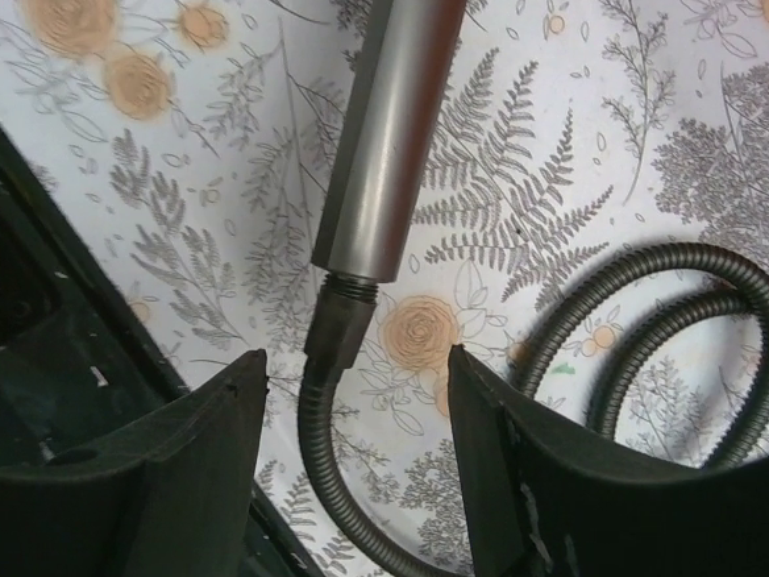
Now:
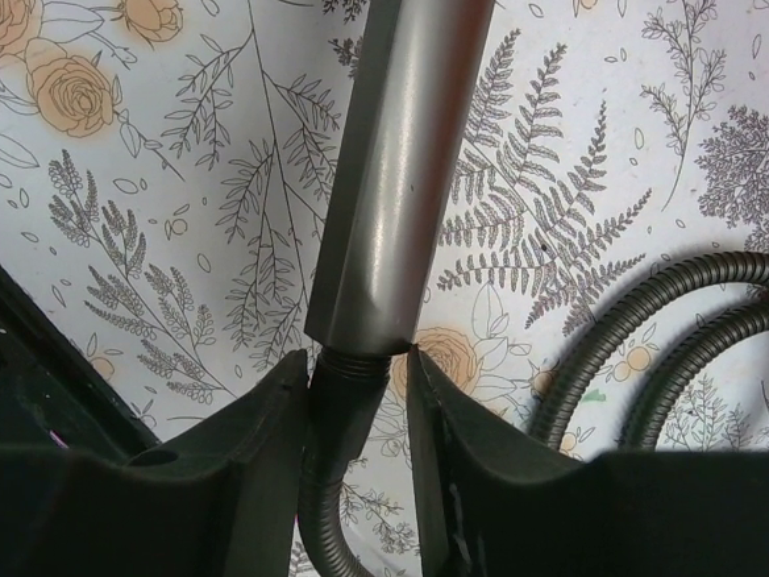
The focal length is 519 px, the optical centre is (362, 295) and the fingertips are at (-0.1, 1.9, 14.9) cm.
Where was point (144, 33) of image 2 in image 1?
[196, 40]
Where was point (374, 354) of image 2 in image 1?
[365, 277]
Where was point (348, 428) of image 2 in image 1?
[342, 339]
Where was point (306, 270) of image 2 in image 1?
[314, 236]
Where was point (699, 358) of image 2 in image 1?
[657, 337]
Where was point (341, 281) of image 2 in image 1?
[340, 218]
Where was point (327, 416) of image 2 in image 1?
[326, 329]
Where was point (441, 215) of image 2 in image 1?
[421, 176]
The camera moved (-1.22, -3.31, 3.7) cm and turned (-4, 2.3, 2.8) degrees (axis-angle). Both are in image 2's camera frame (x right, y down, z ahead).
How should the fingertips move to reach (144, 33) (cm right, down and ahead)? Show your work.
In image 1: (196, 40)
Lens distortion: small
With the camera's turn undone = (196, 40) rotated by (4, -2.3, -2.8) degrees = (152, -1)
Disparity in y = -1 - 33 = -34 px
Pixels from centre = -1 - 295 = -296 px
Depth = (focal length * move down - pixels from centre * move ahead) / disparity = (519 * (-3.31) - (-296) * 3.7) / (-34) = (-1717.89 - (-1095.2)) / (-34) = -622.69 / (-34) = 18.3 cm
Right of the camera ≈ -7.8 cm
Down from the camera ≈ -9.4 cm
Offset = (right, down, depth) - fingertips = (-7.8, -9.4, 18.3) - (-0.1, 1.9, 14.9) = (-7.7, -11.3, 3.4) cm
Between the fingers? no
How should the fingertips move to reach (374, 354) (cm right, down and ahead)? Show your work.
In image 1: (365, 277)
Lens distortion: small
With the camera's turn undone = (365, 277) rotated by (4, -2.3, -2.8) degrees = (342, 241)
Disparity in y = 241 - 354 = -113 px
Pixels from centre = 241 - 295 = -54 px
Depth = (focal length * move down - pixels from centre * move ahead) / disparity = (519 * (-3.31) - (-54) * 3.7) / (-113) = (-1717.89 - (-199.8)) / (-113) = -1518.09 / (-113) = 13.4 cm
Right of the camera = (x - centre x) * depth / focal length = (374 - 362) * 13.4 / 519 = 0.3 cm
Down from the camera = (y - centre y) * depth / focal length = (354 - 295) * 13.4 / 519 = 1.5 cm
Offset = (right, down, depth) - fingertips = (0.3, 1.5, 13.4) - (-0.1, 1.9, 14.9) = (0.4, -0.4, -1.5) cm
Between the fingers? maybe
